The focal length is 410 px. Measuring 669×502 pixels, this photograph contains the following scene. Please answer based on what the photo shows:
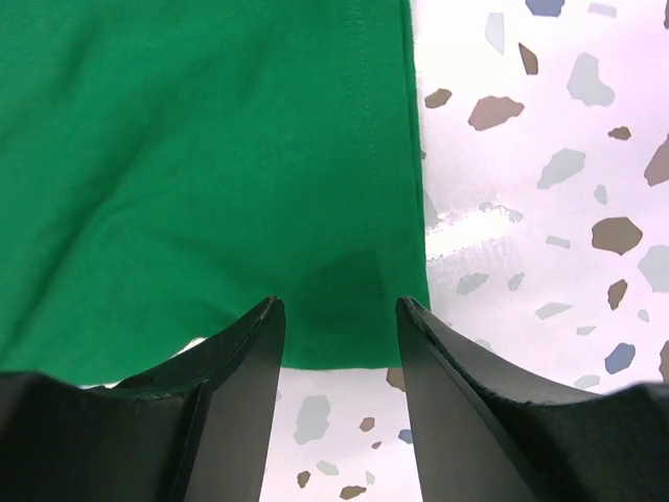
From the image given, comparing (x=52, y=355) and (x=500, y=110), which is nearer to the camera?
(x=500, y=110)

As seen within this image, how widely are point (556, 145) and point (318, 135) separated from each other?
0.094 m

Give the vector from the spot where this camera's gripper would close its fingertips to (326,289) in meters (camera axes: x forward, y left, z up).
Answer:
(0.025, 0.005, 0.004)

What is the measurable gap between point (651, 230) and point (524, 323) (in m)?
0.064

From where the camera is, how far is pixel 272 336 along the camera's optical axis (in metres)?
0.125

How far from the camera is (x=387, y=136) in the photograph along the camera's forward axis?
0.159m

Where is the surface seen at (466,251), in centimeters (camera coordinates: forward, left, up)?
(17.1, -5.2, 0.2)

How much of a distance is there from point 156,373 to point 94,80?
5.13 inches

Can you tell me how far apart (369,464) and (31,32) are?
0.228 m

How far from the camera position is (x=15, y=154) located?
0.529 ft

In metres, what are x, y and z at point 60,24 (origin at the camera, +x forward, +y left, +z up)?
(0.149, 0.104, 0.085)

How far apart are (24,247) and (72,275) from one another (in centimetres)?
2.2

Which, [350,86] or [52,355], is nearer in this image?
[350,86]

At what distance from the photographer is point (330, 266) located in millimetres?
172

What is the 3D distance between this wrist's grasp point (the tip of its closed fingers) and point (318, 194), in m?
0.047

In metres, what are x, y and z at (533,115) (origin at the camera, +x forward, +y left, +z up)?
(0.158, -0.074, 0.055)

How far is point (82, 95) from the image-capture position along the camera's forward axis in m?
0.156

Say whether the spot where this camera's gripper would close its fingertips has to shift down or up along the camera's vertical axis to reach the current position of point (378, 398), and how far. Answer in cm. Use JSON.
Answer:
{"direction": "down", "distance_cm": 4.7}

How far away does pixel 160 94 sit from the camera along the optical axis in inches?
6.13

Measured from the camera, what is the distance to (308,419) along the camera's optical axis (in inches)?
7.55

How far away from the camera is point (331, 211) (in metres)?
0.167

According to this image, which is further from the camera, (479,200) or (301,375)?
(301,375)

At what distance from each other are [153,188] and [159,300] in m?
0.048

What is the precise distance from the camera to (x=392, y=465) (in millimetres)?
198

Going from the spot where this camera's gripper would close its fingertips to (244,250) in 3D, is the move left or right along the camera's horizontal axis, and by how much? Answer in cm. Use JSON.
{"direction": "left", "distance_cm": 4.0}
